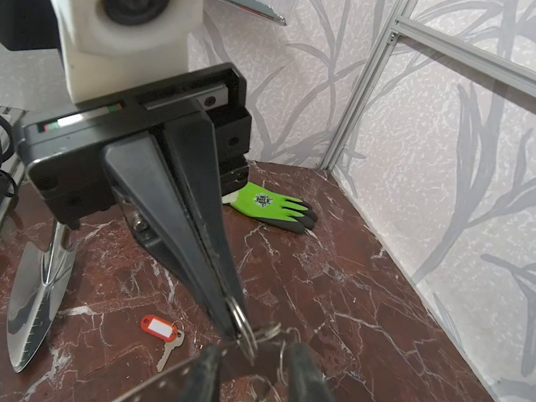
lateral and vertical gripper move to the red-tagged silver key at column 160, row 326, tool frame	left: 11.3 cm, down: 26.5 cm
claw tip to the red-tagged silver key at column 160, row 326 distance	36.7 cm
